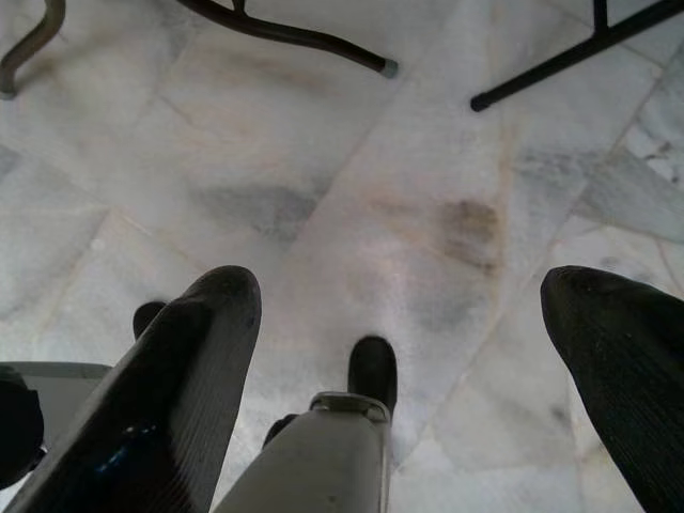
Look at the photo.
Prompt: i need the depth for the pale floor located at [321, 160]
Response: In camera coordinates, the pale floor located at [321, 160] has a depth of 66.9 centimetres.

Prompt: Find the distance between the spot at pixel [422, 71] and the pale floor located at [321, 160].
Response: Straight-line distance, the spot at pixel [422, 71] to the pale floor located at [321, 160]: 21.1 centimetres.

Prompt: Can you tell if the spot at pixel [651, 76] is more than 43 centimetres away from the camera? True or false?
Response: true

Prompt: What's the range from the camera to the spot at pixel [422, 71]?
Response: Measured from the camera, the spot at pixel [422, 71] is 66.8 centimetres away.

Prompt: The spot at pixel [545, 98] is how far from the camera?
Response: Seen from the camera, the spot at pixel [545, 98] lies at a depth of 65.5 centimetres.

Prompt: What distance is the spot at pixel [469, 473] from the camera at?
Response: The depth of the spot at pixel [469, 473] is 62.4 centimetres.

